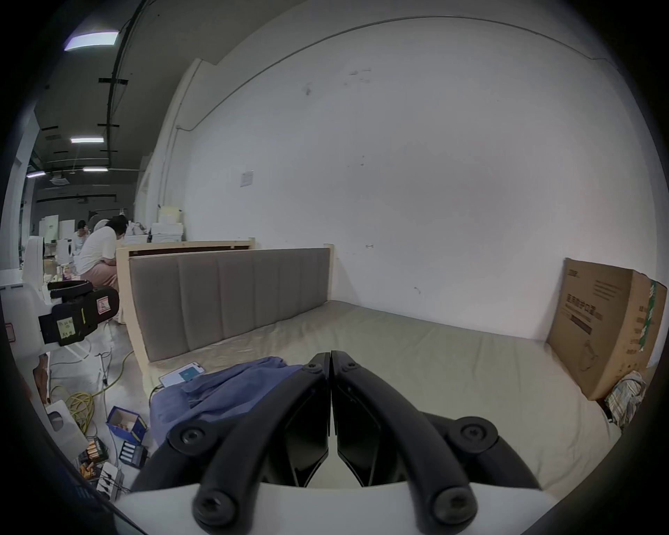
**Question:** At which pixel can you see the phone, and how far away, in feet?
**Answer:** <183, 375>, 1.4 ft

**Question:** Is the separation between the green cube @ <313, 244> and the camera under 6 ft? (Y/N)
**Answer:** No green cube in view, so I can't say.

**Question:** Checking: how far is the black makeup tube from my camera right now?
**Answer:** I can't tell, because I don't see any black makeup tube.

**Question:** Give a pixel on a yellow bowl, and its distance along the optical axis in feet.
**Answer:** I don't see the yellow bowl anywhere in the frame.

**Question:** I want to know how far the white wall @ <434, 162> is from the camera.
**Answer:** 3.2 ft.

